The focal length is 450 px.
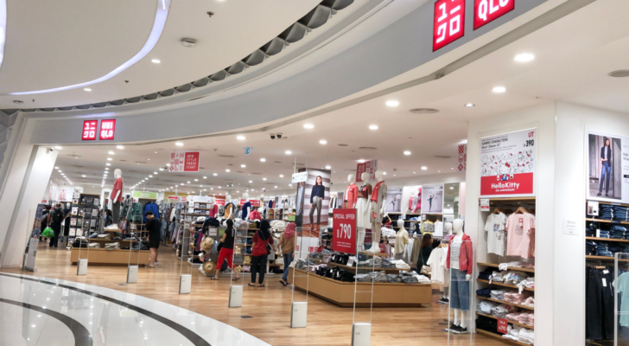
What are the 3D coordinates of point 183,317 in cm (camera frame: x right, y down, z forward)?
(-191, 211, 655)

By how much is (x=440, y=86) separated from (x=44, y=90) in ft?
25.7

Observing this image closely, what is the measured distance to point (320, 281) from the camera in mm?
9062

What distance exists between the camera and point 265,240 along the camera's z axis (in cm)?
1027

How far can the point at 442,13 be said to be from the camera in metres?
4.07

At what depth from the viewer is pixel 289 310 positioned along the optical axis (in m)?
7.61

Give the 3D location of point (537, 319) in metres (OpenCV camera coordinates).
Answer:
(2.99, 1.96, 6.02)

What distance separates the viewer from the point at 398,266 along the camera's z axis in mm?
9047

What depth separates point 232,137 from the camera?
9.16 m

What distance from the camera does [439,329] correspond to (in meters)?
7.04

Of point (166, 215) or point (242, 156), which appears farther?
point (166, 215)

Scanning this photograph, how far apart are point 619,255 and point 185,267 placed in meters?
8.32

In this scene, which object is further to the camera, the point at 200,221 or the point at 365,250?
the point at 200,221

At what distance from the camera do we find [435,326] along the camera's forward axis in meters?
7.21

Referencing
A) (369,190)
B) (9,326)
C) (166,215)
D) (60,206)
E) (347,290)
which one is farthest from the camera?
(166,215)

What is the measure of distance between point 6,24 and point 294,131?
4.38 metres

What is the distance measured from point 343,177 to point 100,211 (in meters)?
8.91

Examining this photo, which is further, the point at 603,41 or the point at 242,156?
the point at 242,156

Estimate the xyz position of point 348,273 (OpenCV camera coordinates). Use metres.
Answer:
(0.66, 1.94, 8.62)

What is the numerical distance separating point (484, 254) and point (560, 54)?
13.0ft

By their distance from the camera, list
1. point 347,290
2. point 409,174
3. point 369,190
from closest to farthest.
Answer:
1. point 347,290
2. point 369,190
3. point 409,174

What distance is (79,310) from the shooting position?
651 centimetres

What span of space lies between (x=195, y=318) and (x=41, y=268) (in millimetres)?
6815
